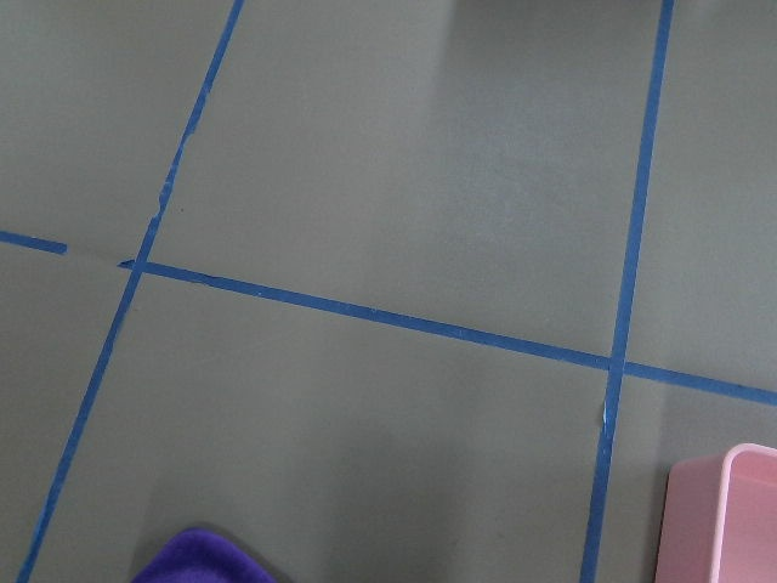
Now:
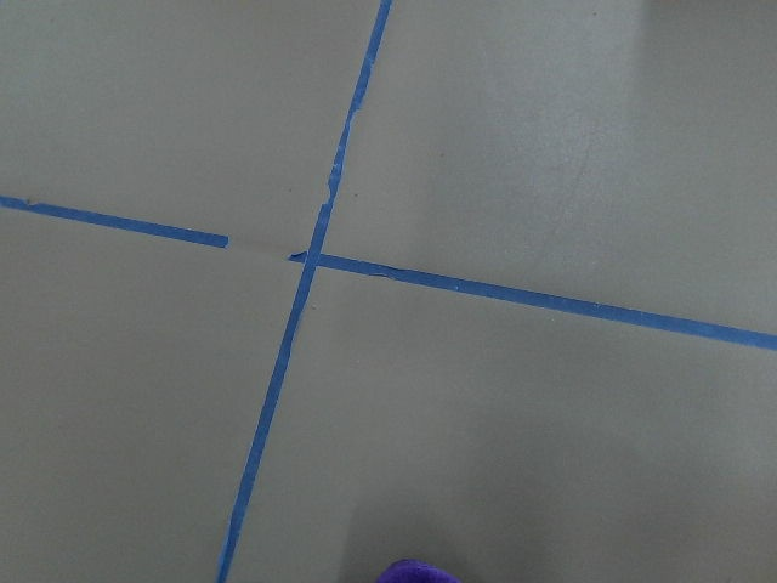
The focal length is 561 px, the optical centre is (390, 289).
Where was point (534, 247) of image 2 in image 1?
[329, 259]
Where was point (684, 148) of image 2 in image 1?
[459, 177]
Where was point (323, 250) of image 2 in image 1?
[149, 259]
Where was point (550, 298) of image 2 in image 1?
[337, 303]
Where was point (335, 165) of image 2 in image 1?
[167, 183]
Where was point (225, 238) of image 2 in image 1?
[63, 246]
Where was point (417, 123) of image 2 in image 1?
[241, 147]
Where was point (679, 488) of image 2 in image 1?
[425, 466]
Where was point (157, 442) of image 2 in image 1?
out of view
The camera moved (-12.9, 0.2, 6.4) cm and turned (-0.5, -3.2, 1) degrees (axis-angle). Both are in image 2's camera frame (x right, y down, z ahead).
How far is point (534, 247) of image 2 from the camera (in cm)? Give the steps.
Same point in image 1: (329, 259)
Lens distortion: small
Without the rotation = (329, 259) rotated by (0.5, 3.2, -1) degrees = (360, 255)
Shift in x = 360 − 534 = -174 px
Pixels from centre = 360 − 390 = -30 px
Depth = (focal length × move right − pixels from centre × move ahead) / shift = (561 × (-12.9) − (-30) × 6.4) / (-174) = (-7236.9 − (-192)) / (-174) = -7044.9 / (-174) = 40.5 cm
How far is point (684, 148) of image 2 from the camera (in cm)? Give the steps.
Same point in image 1: (459, 177)
Lens distortion: small
Without the rotation = (459, 177) rotated by (0.5, 3.2, -1) degrees = (489, 169)
Shift in x = 489 − 684 = -195 px
Pixels from centre = 489 − 390 = 99 px
Depth = (focal length × move right − pixels from centre × move ahead) / shift = (561 × (-12.9) − 99 × 6.4) / (-195) = (-7236.9 − 633.6) / (-195) = -7870.5 / (-195) = 40.4 cm
